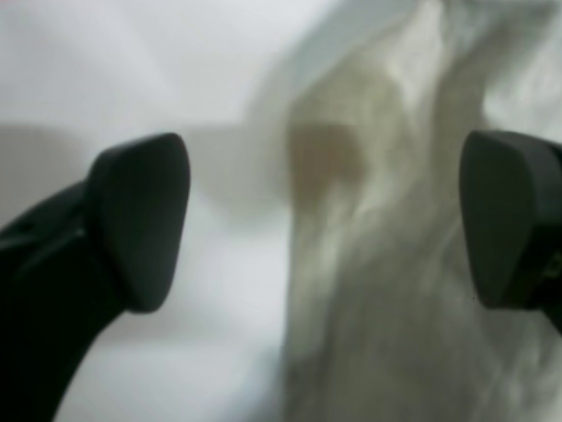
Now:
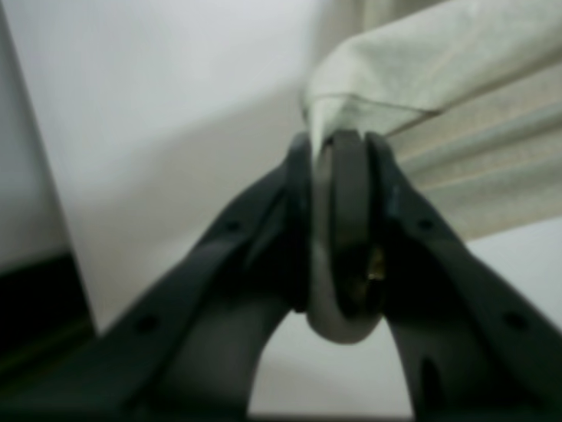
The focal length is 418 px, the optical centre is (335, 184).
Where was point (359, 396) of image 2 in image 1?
out of view
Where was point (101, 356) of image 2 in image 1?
on the gripper
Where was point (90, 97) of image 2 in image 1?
out of view
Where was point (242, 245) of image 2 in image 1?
on the gripper
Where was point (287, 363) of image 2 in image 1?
out of view
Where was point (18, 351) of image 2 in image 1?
out of view
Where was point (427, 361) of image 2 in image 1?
on the gripper
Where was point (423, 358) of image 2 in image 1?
on the gripper
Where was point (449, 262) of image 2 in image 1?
on the gripper
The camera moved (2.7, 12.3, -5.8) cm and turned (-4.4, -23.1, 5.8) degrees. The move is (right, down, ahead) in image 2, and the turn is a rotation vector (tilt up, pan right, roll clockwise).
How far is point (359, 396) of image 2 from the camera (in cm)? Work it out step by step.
Match in image 1: out of view, so can't triangulate
Depth ≈ 29.2 cm
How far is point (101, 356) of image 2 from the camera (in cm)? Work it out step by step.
Match in image 1: it moves with the camera, so can't triangulate
Depth ≈ 5.7 cm
